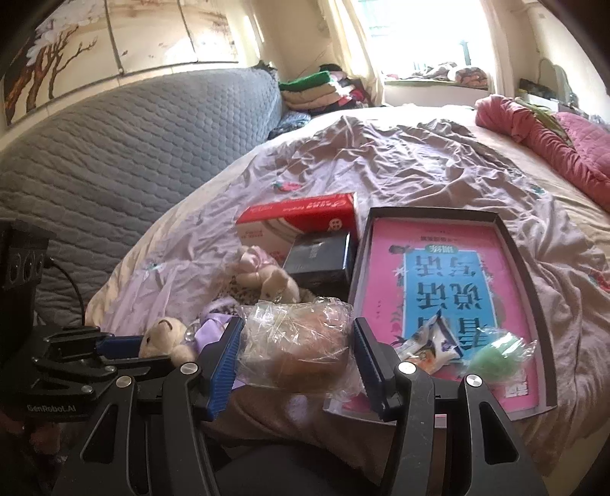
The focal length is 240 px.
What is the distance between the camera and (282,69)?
2026 millimetres

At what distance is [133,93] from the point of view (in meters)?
0.533

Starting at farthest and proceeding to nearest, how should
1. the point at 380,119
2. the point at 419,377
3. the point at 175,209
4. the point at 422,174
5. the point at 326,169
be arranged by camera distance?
the point at 380,119, the point at 175,209, the point at 326,169, the point at 422,174, the point at 419,377

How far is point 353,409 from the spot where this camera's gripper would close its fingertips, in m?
0.109

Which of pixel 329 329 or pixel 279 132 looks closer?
pixel 329 329

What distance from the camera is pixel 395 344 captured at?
21.3cm

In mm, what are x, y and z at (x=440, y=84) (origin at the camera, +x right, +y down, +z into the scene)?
(1658, -2099, 1816)

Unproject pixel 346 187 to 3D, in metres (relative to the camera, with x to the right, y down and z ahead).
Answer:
(0.103, -0.165, 0.505)

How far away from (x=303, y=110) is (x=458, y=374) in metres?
1.999

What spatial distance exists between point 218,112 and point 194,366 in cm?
123.1

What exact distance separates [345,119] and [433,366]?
812 millimetres

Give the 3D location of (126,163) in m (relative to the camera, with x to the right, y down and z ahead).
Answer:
(-0.560, -0.315, 0.558)

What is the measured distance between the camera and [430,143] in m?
0.623

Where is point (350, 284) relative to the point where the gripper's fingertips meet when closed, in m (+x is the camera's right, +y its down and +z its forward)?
(0.053, -0.011, 0.123)

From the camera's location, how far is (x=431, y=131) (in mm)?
656

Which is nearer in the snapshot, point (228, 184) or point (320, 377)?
point (320, 377)

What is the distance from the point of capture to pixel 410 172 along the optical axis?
0.500 metres

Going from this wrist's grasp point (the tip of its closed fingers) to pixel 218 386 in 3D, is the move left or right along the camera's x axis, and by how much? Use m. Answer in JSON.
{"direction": "left", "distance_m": 0.031}

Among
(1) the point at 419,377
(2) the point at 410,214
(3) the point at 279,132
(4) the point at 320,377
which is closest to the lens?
(1) the point at 419,377

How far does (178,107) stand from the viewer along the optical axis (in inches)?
29.03

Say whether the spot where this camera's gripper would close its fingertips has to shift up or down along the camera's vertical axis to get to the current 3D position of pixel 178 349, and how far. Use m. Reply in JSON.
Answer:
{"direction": "down", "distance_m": 0.020}

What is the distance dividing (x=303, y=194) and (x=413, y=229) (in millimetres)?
294

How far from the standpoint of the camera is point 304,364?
9.8 centimetres

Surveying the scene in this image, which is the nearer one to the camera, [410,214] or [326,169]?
[410,214]

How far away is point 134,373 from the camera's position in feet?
0.347

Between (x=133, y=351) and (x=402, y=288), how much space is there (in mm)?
285

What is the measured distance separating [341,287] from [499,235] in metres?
0.270
